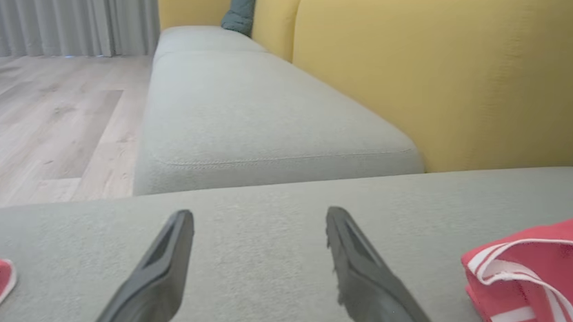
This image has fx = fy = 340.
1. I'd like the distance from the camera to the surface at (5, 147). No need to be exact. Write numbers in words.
four feet
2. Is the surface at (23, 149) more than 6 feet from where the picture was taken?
no
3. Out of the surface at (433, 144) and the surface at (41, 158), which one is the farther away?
the surface at (41, 158)
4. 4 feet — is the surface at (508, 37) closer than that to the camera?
yes
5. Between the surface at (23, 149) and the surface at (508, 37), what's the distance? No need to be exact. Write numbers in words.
five feet
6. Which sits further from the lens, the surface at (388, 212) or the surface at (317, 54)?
the surface at (317, 54)
